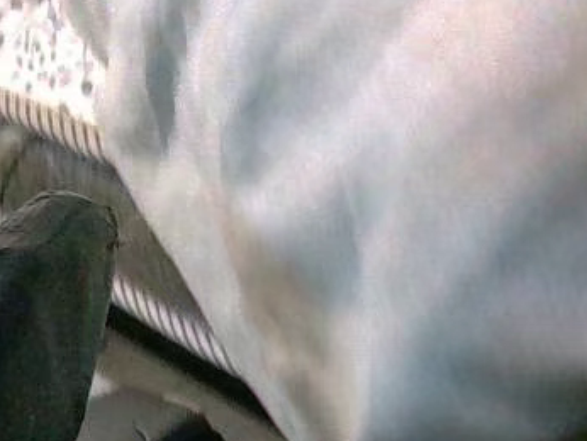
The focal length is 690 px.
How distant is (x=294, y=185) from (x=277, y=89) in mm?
12

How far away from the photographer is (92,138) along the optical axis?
243 mm

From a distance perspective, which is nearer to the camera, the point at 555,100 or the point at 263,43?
the point at 555,100

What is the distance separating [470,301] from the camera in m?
0.065

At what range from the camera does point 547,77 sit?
0.201 ft

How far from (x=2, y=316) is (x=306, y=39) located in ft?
0.145

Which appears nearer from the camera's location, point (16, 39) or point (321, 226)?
point (321, 226)

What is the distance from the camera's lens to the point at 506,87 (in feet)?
0.205

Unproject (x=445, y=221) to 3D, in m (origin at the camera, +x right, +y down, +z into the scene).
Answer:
(0.014, 0.000, 0.064)

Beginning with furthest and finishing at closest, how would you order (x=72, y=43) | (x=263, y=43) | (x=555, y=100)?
(x=72, y=43) > (x=263, y=43) > (x=555, y=100)

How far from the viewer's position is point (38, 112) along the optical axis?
10.18 inches

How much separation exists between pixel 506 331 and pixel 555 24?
1.10 inches

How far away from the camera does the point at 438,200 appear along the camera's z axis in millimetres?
65

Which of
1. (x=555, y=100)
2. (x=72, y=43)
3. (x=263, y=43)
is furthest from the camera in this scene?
(x=72, y=43)

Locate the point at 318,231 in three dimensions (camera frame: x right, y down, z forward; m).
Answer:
(0.003, 0.001, 0.086)

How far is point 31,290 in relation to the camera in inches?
2.81

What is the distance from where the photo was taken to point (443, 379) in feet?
0.237

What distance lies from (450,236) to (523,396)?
0.057ft

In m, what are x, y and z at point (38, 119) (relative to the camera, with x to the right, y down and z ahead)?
(-0.095, -0.038, 0.257)

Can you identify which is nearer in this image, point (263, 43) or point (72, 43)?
point (263, 43)

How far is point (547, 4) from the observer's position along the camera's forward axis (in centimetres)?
5.8
